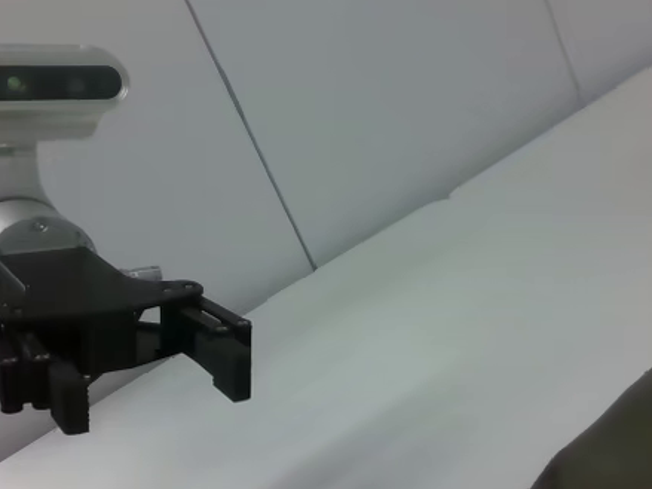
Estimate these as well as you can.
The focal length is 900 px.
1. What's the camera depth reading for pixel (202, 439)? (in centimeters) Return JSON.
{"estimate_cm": 71.0}
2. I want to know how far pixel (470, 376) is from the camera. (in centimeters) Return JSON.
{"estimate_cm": 60.7}
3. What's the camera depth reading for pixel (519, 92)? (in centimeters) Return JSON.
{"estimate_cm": 106.5}
